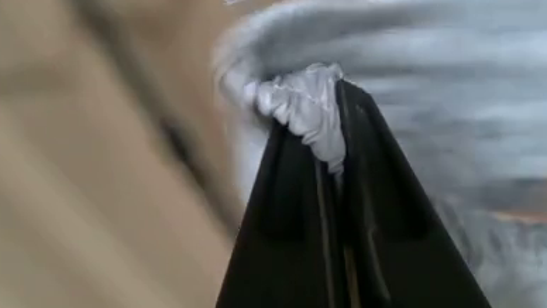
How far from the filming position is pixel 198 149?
2.479 feet

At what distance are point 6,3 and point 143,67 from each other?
18.4cm

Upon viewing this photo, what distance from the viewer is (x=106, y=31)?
0.621 meters

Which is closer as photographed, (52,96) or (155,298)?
(52,96)

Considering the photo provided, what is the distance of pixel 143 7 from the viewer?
24.16 inches

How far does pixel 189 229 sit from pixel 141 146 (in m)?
0.185

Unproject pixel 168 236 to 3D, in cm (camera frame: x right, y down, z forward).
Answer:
(-18.0, 14.0, 80.4)

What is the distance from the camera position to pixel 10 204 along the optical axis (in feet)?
2.309

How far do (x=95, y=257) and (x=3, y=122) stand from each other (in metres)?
0.277

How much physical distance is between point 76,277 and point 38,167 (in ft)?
0.749

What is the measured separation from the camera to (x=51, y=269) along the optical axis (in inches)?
31.32

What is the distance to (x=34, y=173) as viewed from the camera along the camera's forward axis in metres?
0.689

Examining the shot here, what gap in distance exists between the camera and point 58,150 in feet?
2.238

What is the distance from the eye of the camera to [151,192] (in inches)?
29.38

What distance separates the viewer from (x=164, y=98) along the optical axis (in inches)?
27.31

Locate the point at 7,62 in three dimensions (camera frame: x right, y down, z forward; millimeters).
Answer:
(-346, -119, 597)

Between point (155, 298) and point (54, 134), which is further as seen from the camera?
point (155, 298)

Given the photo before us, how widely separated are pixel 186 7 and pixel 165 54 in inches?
3.07

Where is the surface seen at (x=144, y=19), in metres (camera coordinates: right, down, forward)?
(-0.177, -0.187, 0.623)

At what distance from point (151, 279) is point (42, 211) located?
9.30 inches
